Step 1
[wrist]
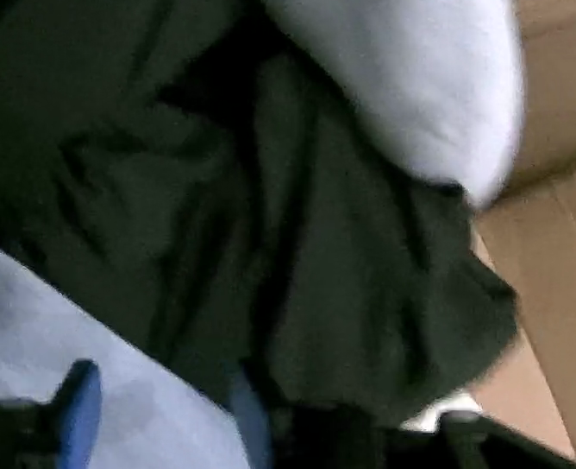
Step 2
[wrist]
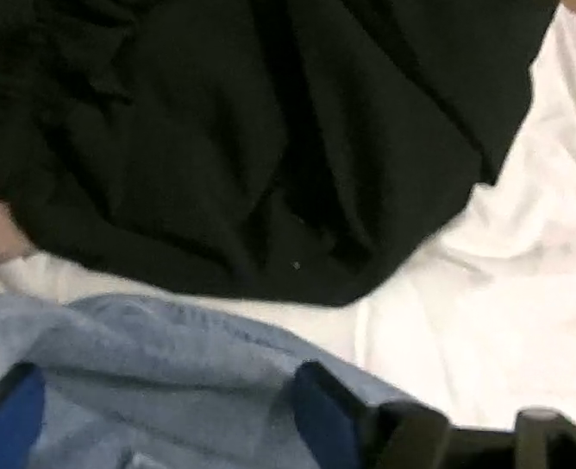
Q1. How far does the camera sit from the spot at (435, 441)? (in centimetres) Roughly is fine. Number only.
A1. 9

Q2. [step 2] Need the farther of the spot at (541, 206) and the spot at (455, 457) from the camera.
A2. spot at (541, 206)

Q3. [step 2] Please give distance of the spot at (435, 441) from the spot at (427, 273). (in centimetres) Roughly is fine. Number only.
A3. 18

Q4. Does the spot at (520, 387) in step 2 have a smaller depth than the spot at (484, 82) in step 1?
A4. No

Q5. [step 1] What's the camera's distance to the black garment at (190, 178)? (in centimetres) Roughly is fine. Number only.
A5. 24

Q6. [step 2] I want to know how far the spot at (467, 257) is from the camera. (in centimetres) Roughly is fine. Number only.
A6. 27

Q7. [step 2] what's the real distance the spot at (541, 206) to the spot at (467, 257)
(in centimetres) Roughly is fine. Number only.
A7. 5

